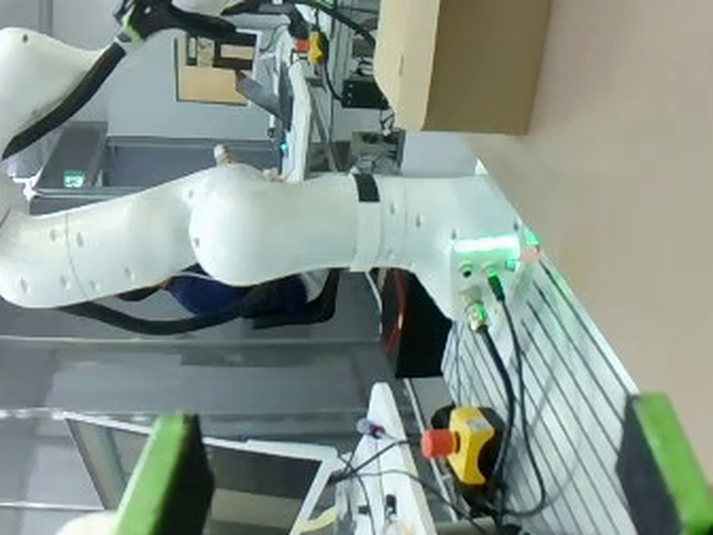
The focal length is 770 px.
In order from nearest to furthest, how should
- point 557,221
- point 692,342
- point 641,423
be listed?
1. point 641,423
2. point 692,342
3. point 557,221

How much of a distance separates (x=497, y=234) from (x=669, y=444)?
2.531 ft

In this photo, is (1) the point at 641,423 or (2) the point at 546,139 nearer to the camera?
(1) the point at 641,423

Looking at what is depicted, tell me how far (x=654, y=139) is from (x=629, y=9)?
3.32 inches

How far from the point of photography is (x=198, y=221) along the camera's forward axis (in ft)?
2.698

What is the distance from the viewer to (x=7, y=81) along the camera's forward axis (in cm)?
75.4

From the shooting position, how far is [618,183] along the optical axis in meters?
0.440

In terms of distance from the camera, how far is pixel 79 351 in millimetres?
3864

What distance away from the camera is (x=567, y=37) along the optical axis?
499mm

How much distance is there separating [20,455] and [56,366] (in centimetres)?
61.8

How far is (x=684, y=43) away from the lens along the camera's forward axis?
0.366 meters

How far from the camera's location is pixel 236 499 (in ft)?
3.695

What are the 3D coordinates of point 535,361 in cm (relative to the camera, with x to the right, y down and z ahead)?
(20.6, 11.0, 85.9)

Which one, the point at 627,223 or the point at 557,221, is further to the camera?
the point at 557,221

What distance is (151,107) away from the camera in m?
5.089

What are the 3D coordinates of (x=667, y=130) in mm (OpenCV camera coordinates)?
(169, -73, 386)

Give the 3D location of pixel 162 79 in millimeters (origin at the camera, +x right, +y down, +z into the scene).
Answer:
(-1342, -1280, 5014)

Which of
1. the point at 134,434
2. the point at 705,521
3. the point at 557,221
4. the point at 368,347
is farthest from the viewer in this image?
the point at 368,347

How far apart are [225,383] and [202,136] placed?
6.443ft

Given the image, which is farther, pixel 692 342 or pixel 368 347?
pixel 368 347

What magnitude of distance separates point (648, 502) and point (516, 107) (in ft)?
1.576

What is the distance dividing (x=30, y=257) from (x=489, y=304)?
1.752 feet

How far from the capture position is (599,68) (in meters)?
0.459
